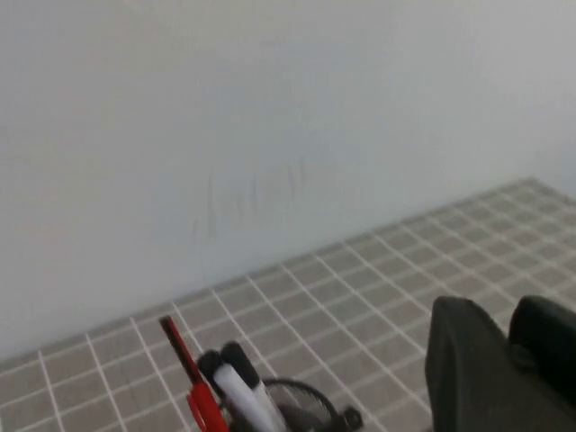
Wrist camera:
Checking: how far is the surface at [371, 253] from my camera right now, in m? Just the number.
0.712

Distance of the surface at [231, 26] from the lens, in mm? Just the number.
516

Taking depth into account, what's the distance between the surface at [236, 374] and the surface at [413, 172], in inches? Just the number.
18.3

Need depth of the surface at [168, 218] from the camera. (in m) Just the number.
0.591

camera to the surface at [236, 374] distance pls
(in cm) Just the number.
35.7

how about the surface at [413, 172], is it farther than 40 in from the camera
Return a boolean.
false

